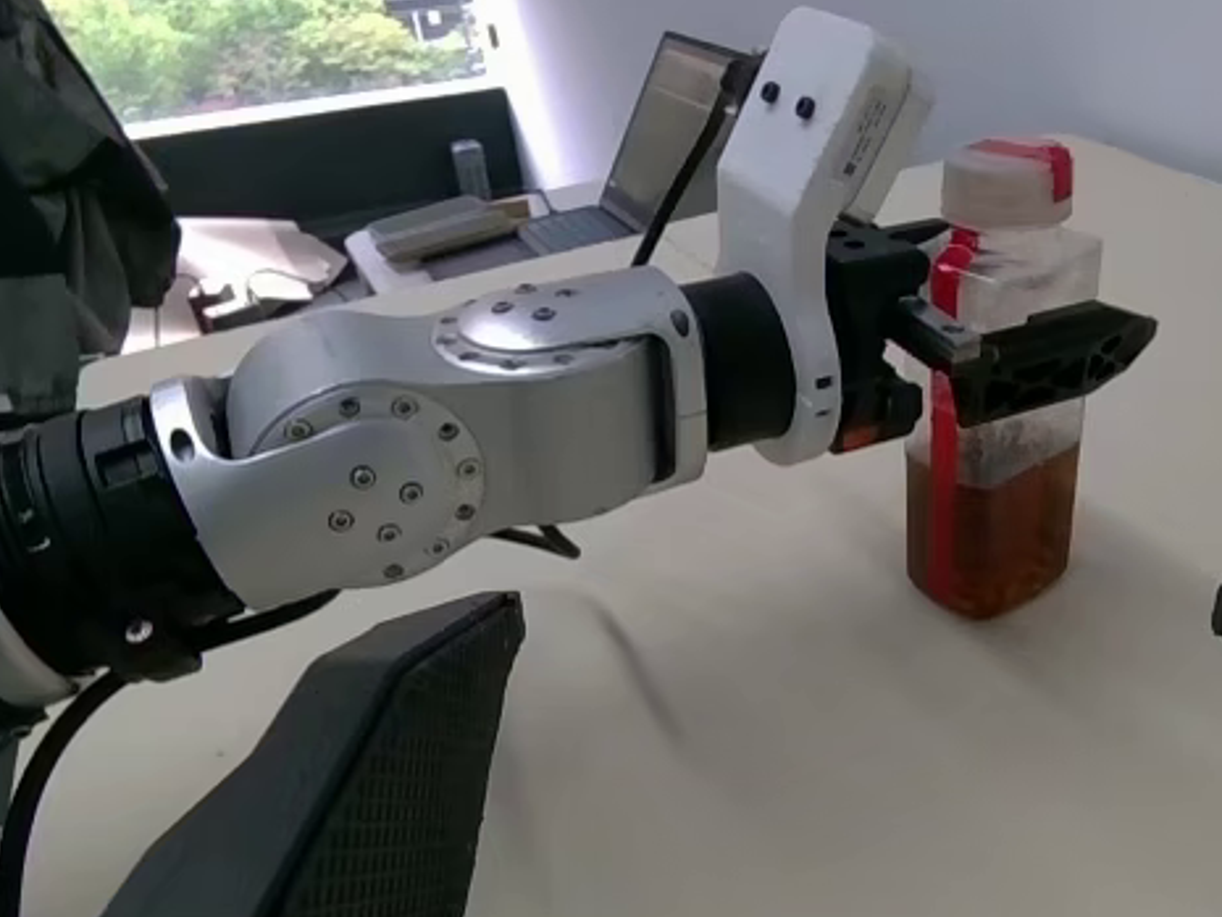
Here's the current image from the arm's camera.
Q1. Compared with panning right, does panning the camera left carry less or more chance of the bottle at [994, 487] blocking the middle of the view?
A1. less

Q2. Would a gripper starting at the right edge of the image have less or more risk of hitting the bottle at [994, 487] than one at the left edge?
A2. more

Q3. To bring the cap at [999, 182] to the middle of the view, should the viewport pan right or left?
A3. right

